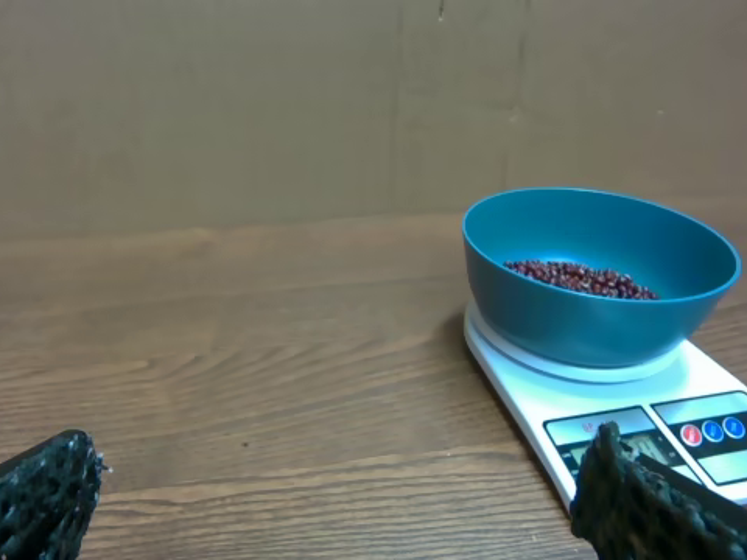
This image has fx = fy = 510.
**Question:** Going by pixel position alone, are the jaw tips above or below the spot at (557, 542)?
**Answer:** The jaw tips appear above the spot at (557, 542) in the image.

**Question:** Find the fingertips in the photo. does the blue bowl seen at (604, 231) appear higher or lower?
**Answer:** In the photo, the blue bowl seen at (604, 231) appears higher than the fingertips.

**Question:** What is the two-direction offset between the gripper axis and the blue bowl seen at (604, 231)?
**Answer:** It's 20.6 cm to the right and 6.8 cm down.

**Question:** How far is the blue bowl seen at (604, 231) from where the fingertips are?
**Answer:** Close to 37.6 cm.

